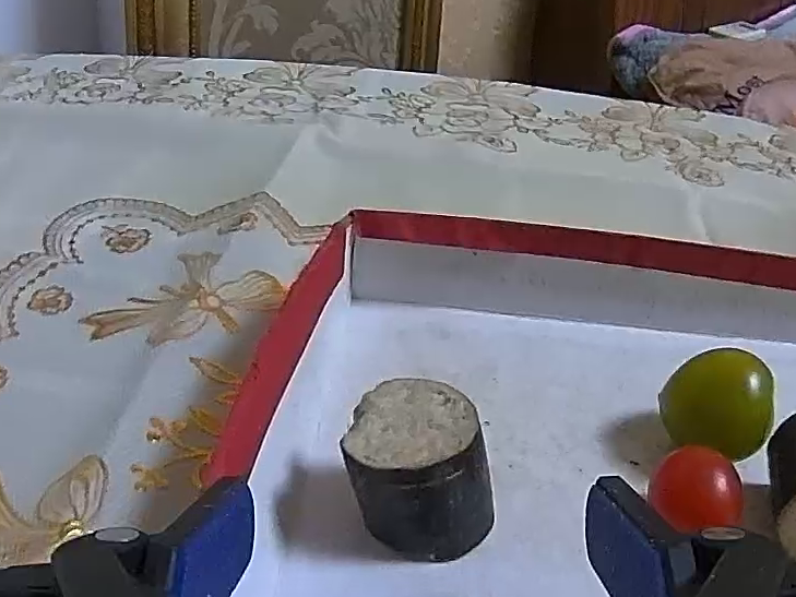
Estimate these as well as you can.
To close the gap between the shiny red cherry tomato at (693,489) and the dark-barked sugarcane stub by moving only the dark-barked sugarcane stub, which way should the arm slide it in the image, left or right?
Answer:
right
With pixel x growing to the right, is the x of the smooth green round fruit at (716,404) minus the x of the dark-barked sugarcane stub positive or negative?
Answer:
positive
Suppose the red-rimmed cardboard tray at (703,252) and a cup placed at the exact middle of the image trade positions. Which way does the red-rimmed cardboard tray at (703,252) travel, left or right?
Answer:
left
Want the smooth green round fruit at (716,404) closer to the image centre? Push it from which side, left or right?
Answer:
right
